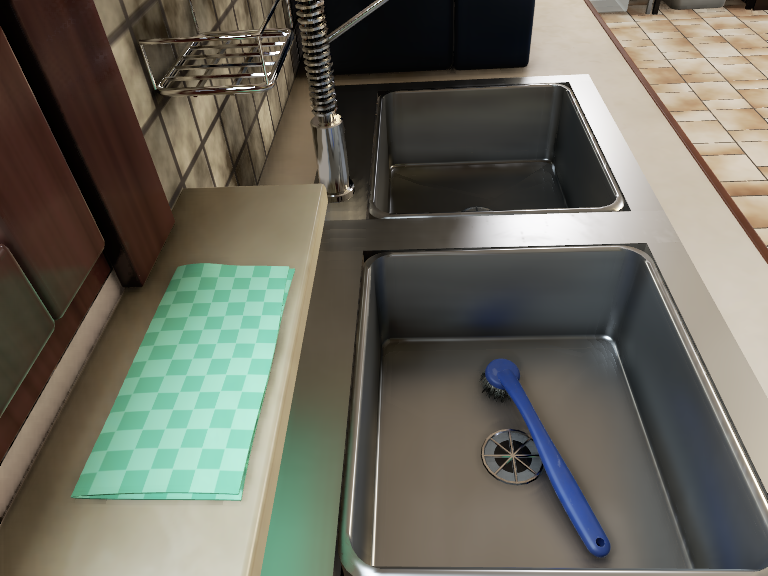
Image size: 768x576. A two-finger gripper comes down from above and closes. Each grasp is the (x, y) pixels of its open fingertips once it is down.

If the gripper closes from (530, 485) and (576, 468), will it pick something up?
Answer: No

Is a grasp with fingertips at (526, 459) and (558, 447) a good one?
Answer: Yes

